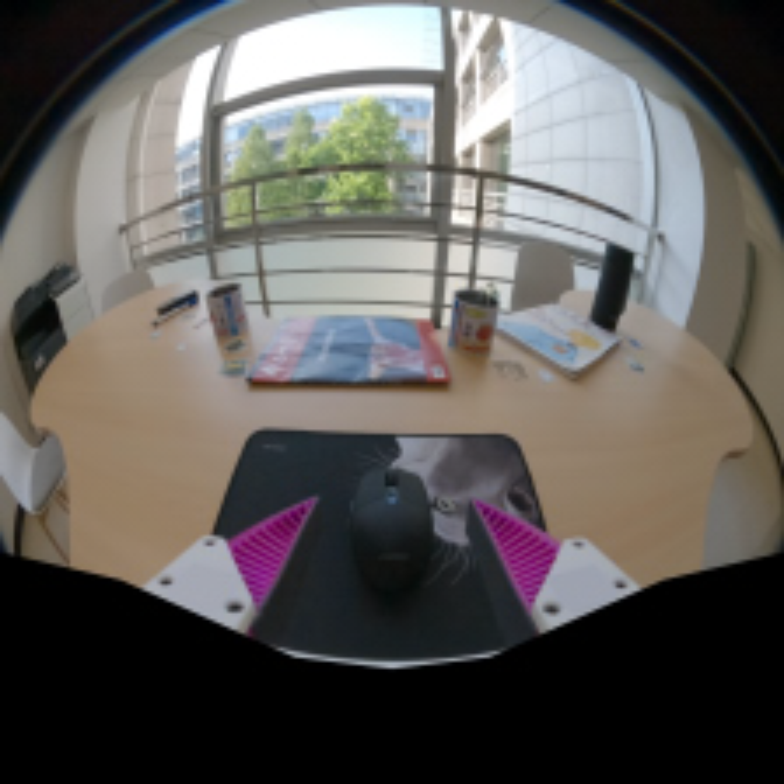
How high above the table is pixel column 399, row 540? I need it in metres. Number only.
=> 0.042
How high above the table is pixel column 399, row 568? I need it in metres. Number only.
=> 0.033
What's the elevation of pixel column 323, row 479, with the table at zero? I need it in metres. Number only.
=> 0.000
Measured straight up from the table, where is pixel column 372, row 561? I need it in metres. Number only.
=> 0.033
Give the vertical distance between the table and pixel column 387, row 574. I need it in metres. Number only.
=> 0.030
